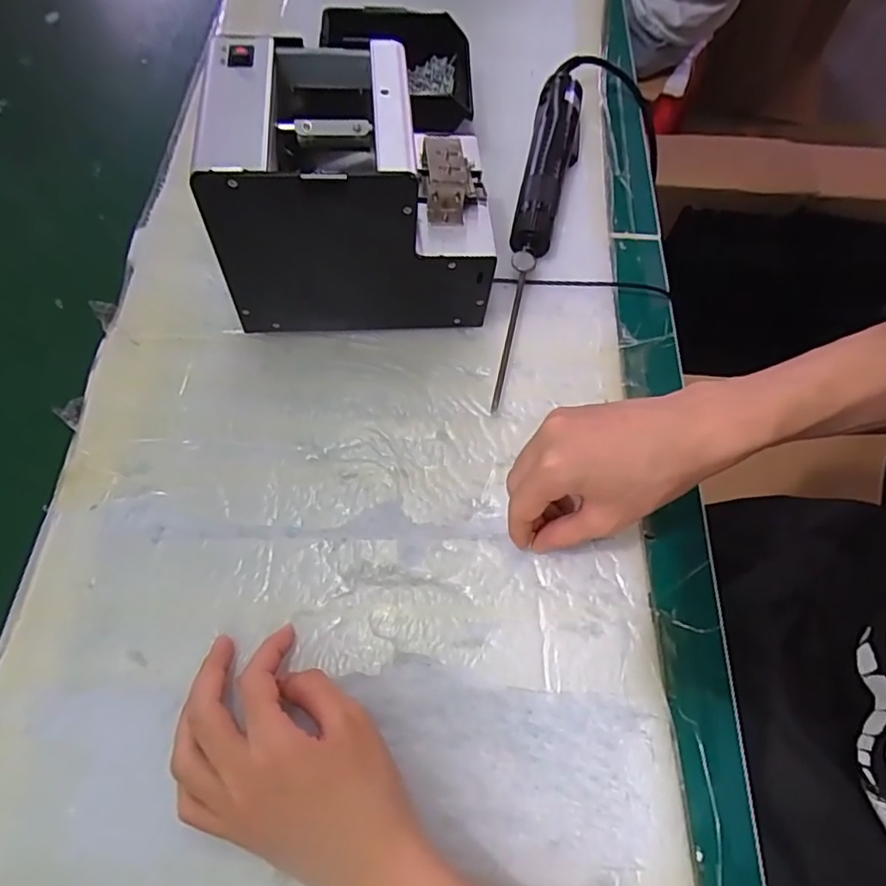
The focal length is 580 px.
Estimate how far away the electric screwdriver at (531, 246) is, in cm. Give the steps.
Edges: (568, 71), (497, 410)
True span parallel to the image plane ≈ 28.9 cm
Apparent span = √((568 − 497)² + (410 − 71)²) = 346 px
Depth = focal length × true span ÷ apparent span = 580 × 28.9 ÷ 346 = 48.4 cm
